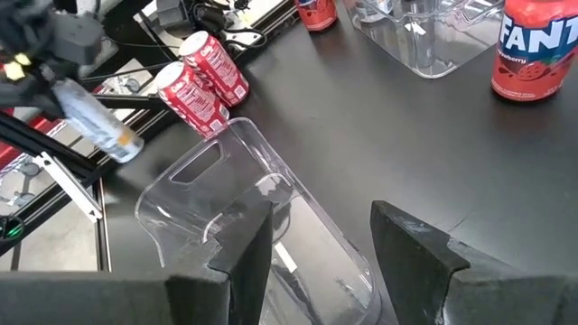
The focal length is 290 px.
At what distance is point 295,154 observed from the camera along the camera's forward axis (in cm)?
42.0

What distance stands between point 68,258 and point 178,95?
14.09 inches

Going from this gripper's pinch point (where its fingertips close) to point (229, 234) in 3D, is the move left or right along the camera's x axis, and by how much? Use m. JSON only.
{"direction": "left", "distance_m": 0.027}

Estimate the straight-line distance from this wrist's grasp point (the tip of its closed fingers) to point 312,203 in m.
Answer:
0.259

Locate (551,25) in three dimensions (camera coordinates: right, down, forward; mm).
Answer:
(218, -119, 247)

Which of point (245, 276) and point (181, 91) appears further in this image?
point (181, 91)

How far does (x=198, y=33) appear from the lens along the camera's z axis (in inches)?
18.35

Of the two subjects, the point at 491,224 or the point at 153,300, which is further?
the point at 491,224

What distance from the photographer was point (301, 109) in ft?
1.523

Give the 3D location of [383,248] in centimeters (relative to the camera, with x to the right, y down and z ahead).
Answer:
(2.8, 2.6, 9.3)

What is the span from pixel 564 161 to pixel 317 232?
25.5 cm

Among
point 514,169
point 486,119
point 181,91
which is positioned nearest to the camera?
point 514,169

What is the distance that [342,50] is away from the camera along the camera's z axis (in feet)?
1.641

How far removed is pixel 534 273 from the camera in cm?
24.6

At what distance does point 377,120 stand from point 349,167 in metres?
0.078

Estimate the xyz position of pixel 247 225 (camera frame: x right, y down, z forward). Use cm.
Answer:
(-1.3, 1.7, 8.2)

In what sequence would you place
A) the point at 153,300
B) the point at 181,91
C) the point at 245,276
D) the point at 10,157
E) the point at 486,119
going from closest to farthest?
the point at 153,300 → the point at 245,276 → the point at 486,119 → the point at 181,91 → the point at 10,157

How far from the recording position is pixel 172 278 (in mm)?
35

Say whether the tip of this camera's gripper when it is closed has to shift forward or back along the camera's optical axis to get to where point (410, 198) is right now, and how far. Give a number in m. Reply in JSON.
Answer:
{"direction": "forward", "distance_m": 0.213}

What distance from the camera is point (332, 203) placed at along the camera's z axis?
1.169ft

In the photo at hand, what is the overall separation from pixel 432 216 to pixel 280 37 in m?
0.467

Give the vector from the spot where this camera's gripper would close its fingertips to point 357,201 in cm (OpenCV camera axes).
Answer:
(6.4, 2.4, 23.6)

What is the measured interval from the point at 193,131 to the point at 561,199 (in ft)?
1.729

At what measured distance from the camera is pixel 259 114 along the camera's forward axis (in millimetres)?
499

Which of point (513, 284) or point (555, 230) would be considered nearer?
point (513, 284)

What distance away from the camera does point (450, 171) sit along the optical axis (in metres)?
0.319

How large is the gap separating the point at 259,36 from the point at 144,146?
0.326m
